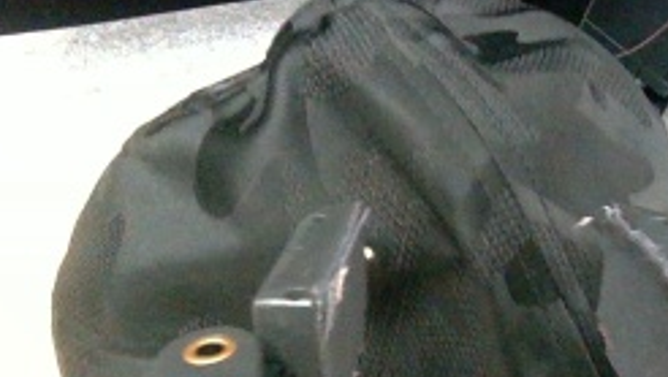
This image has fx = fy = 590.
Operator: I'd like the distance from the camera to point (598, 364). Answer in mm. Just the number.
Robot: 113
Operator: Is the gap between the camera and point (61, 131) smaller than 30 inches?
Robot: Yes
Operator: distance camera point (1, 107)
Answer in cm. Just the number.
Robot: 48.3
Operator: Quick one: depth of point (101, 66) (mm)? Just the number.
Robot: 1156
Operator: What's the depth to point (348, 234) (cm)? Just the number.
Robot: 9.0
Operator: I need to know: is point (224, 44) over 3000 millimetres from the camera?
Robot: No
